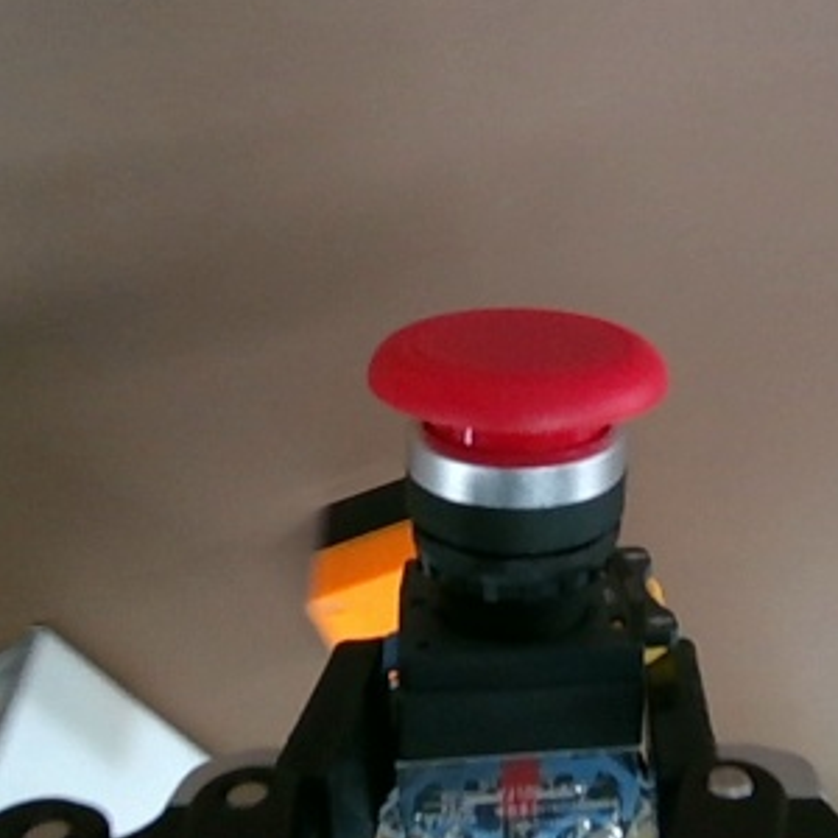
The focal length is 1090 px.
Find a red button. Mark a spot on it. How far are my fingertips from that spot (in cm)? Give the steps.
Where the fingertips would meet: pixel (513, 694), depth ≈ 16.4 cm
Red button: pixel (512, 386), depth ≈ 13.1 cm
Ahead = object depth - fingertip depth = 13.1 - 16.4 = -3.3 cm
Right of the fingertips ≈ 0.2 cm
Down from the fingertips ≈ -4.9 cm
Distance = sqrt(ahead^2 + right^2 + down^2) = sqrt((-3.3)^2 + 0.2^2 + (-4.9)^2) = 5.9 cm
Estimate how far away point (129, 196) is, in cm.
41.2
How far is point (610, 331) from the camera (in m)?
0.15
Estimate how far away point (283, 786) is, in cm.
11.7
